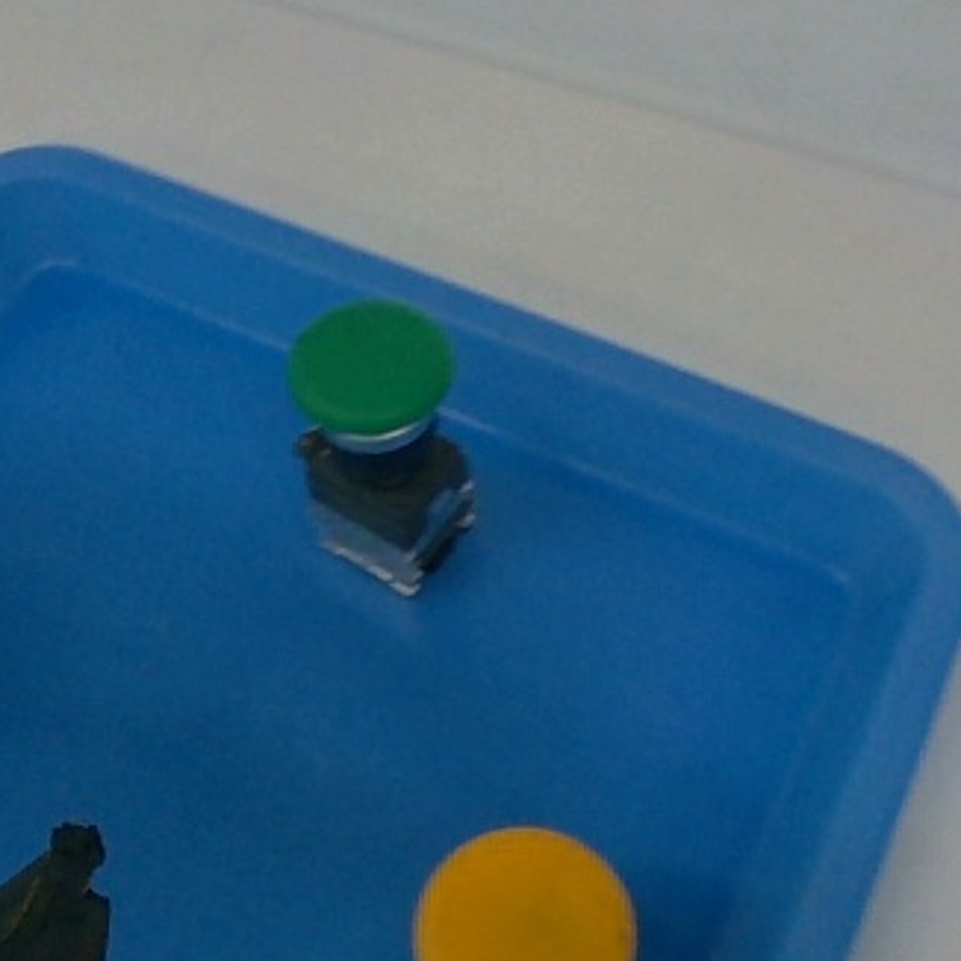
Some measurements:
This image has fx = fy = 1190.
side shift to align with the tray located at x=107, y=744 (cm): 11 left
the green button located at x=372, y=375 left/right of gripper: left
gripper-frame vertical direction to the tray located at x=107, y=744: down
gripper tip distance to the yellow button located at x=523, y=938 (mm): 122
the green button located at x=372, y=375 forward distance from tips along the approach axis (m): 0.20
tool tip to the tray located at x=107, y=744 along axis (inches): 7
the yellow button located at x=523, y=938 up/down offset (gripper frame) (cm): 9 down
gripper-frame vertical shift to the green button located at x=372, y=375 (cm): 2 down
